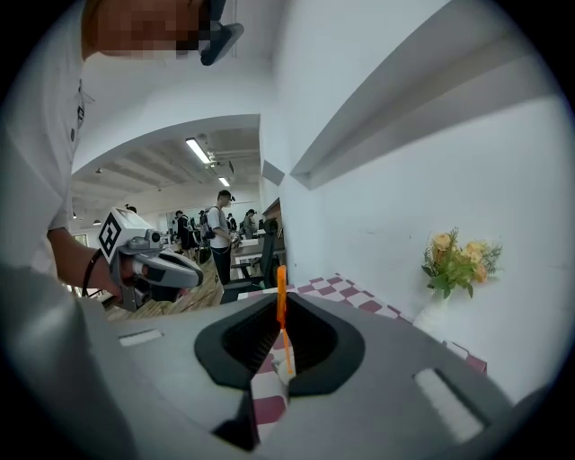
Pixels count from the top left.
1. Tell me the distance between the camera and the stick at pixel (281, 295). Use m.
0.10
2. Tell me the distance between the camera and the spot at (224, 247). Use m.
1.93
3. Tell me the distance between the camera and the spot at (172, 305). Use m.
1.64
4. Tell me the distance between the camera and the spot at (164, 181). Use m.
4.51
